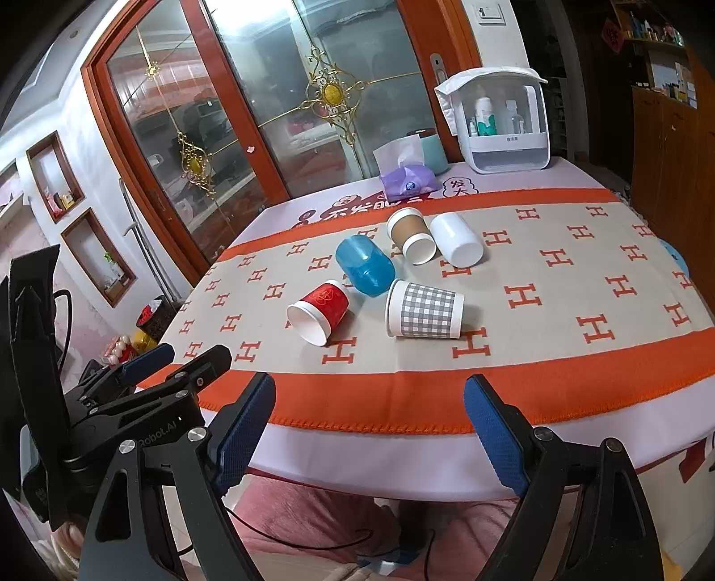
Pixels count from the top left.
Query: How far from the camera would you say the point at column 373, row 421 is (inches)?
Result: 11.4 inches
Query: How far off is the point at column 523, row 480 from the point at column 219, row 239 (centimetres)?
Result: 193.5 centimetres
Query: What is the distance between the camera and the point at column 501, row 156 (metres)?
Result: 0.622 metres
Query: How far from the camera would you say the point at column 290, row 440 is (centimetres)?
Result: 30.0 centimetres
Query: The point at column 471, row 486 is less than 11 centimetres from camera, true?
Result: No
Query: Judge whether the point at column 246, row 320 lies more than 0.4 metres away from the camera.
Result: Yes
